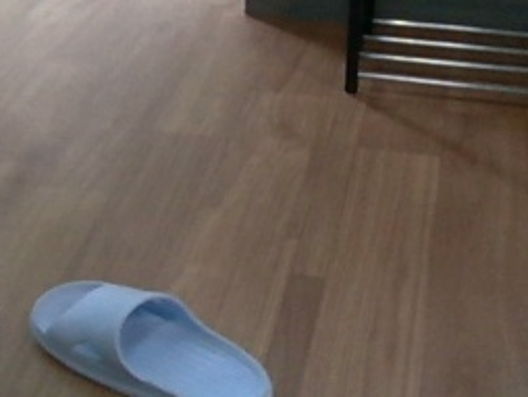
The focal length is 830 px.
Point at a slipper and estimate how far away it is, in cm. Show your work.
Location: (138, 341)
Edge pixels: (133, 396), (177, 299)
Span in the image = sqrt((177 - 133)^2 + (396 - 299)^2) = 107 px
Real span ≈ 9.0 cm
Depth = focal length * real span / span in the image = 830 * 9.0 / 107 = 69.8 cm
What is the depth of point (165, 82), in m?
1.196
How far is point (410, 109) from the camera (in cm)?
114.2
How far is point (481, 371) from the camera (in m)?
0.748
